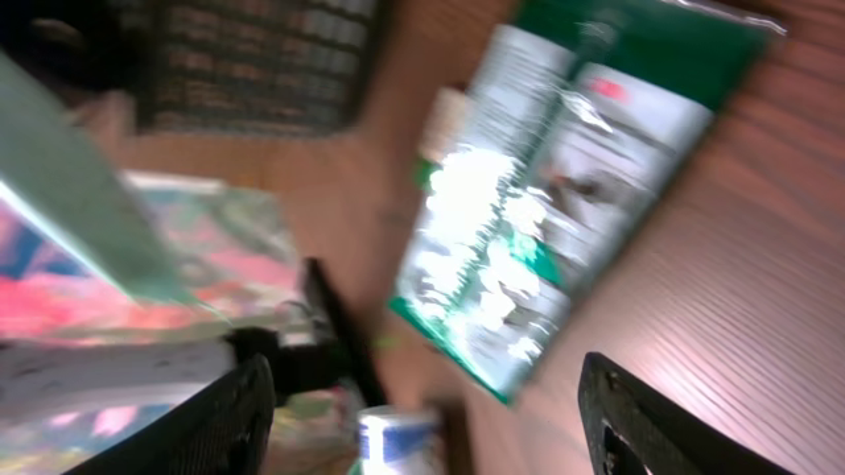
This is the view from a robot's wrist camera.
what is distance of the packet @ <609, 78> to the camera
Use centimetres. Return JSON. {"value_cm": 24.1}
how much do i slide the jaws over and up or down so they're lined up on the packet @ <609, 78>
Use centimetres. Return JSON. Count right and up as positive. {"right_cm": 10.7, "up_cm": 5.2}
